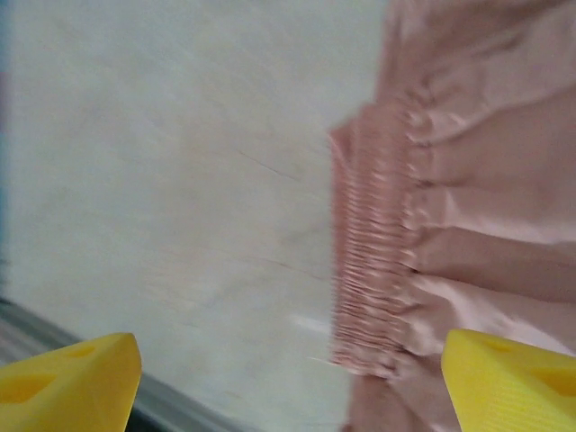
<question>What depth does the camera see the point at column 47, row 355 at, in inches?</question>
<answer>Around 3.0 in.</answer>
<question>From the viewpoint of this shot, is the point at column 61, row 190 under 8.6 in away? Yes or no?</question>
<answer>No.</answer>
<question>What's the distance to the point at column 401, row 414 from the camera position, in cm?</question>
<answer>It's roughly 21.4 cm from the lens.</answer>
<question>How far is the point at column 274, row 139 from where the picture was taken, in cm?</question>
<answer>It's roughly 27.4 cm from the lens.</answer>
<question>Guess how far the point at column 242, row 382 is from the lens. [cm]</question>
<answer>Around 30.3 cm.</answer>
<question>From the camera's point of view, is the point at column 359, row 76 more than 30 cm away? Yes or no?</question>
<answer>No.</answer>
